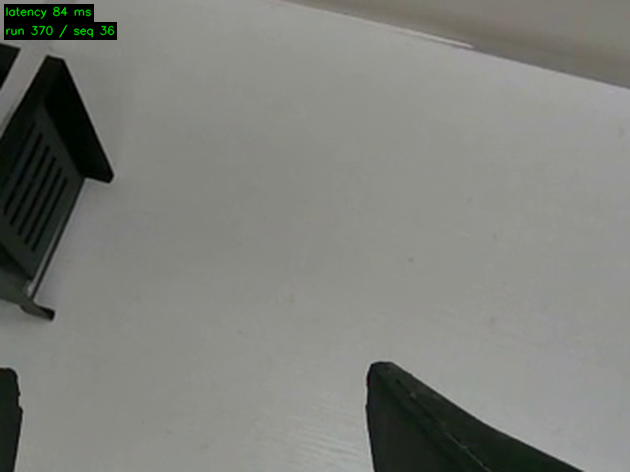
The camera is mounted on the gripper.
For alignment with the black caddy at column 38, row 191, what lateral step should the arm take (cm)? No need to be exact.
left 9
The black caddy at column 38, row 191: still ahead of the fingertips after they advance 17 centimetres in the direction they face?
Yes
